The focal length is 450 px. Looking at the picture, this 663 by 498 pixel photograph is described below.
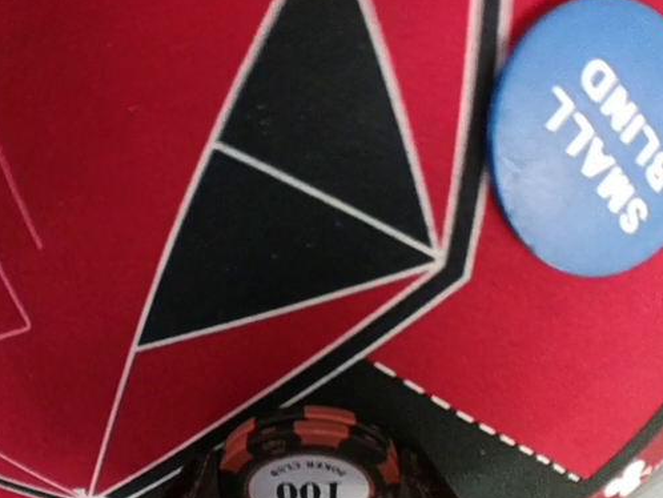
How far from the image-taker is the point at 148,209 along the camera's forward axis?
70 mm

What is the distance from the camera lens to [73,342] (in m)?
0.08

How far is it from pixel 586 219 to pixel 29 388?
11.8 cm

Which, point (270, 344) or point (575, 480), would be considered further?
point (575, 480)

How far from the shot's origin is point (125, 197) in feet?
0.23

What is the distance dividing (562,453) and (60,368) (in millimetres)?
118

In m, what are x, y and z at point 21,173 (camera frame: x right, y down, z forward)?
(-0.054, -0.013, 0.066)

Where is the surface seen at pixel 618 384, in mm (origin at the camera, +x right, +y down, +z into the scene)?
(67, 31, 89)

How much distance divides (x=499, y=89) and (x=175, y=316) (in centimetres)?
6.6

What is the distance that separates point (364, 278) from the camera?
76 mm

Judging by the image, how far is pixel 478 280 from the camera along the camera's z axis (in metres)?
0.08

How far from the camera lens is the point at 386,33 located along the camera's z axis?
6.2 cm

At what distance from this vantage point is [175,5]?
0.06 meters

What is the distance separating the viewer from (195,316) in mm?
77

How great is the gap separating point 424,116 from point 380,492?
2.69 inches

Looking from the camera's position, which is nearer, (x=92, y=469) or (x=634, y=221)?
(x=634, y=221)

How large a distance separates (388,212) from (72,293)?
5.9 centimetres

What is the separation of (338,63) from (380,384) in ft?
0.19

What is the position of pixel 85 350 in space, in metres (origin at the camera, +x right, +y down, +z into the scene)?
(-0.049, 0.021, 0.080)

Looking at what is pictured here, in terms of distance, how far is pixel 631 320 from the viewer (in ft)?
0.27
